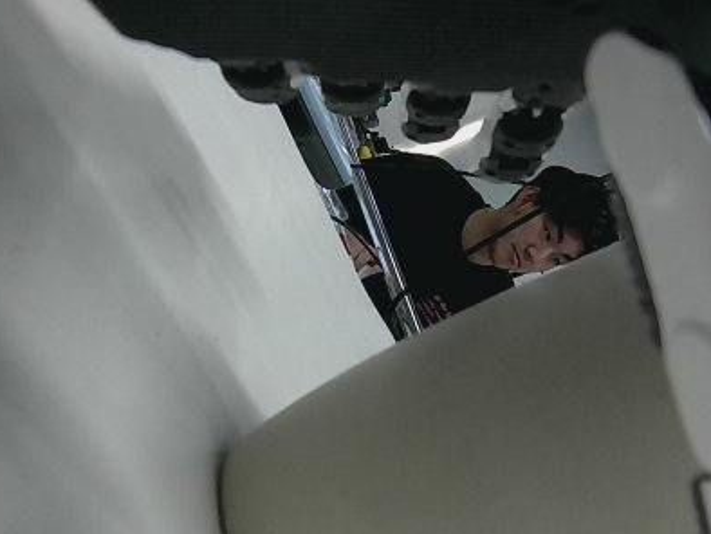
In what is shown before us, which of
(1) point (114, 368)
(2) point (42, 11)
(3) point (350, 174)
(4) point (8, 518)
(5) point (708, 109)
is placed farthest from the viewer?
(3) point (350, 174)

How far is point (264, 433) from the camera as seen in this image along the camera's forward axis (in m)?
0.196

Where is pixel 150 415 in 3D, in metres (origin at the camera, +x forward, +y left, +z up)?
(0.170, 0.042, -0.030)

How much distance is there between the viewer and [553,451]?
16.1cm

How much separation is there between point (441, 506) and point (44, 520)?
7.9 centimetres

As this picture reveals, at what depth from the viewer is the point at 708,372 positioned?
0.097 meters

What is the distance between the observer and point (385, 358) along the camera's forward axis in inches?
7.63

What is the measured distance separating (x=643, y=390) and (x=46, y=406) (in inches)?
4.24

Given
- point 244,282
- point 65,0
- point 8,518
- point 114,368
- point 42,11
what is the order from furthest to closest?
point 244,282, point 65,0, point 42,11, point 114,368, point 8,518

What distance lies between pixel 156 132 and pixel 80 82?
5.1 cm

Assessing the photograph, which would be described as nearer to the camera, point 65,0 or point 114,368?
point 114,368

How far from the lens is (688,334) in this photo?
0.097m

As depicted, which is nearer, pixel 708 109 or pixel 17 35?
pixel 708 109

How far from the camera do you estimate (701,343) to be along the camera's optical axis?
0.096m

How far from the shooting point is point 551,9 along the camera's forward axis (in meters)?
0.089

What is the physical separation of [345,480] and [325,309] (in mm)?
269

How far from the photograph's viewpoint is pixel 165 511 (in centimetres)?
15.9

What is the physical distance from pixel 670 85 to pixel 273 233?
0.998 feet

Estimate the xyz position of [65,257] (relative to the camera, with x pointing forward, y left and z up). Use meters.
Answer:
(0.159, 0.055, 0.002)

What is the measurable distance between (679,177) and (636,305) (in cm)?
8.5

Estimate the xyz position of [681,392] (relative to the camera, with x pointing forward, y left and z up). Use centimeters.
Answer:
(10.3, -4.0, -1.5)

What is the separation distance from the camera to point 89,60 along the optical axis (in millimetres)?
218

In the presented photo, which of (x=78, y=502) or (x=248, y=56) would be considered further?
(x=78, y=502)
